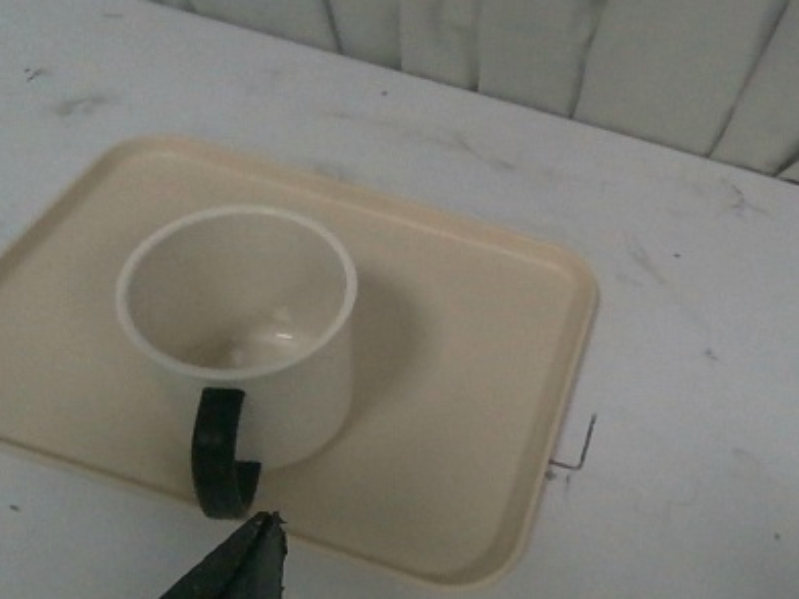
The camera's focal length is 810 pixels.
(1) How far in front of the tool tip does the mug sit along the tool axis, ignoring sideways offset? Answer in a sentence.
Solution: For the fingertips to be even with the mug, the arm must advance 27.9 cm.
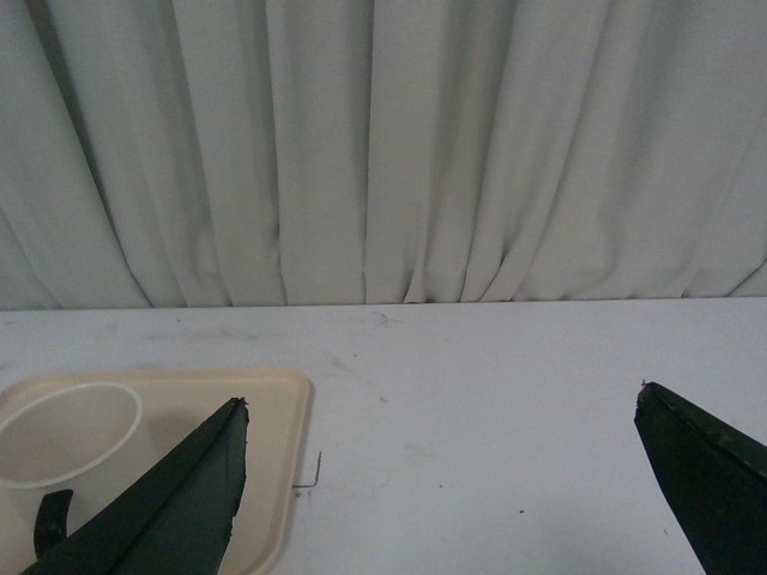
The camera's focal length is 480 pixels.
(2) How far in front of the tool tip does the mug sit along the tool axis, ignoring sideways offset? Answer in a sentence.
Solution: For the fingertips to be even with the mug, the arm must advance 19.1 cm.
